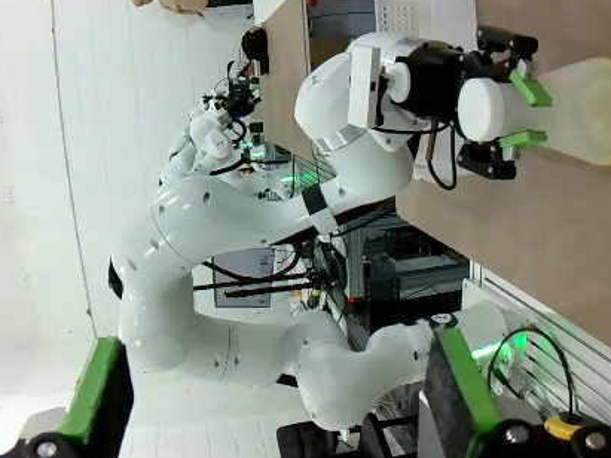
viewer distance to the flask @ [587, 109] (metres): 0.4
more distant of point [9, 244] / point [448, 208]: point [9, 244]
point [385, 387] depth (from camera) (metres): 0.9
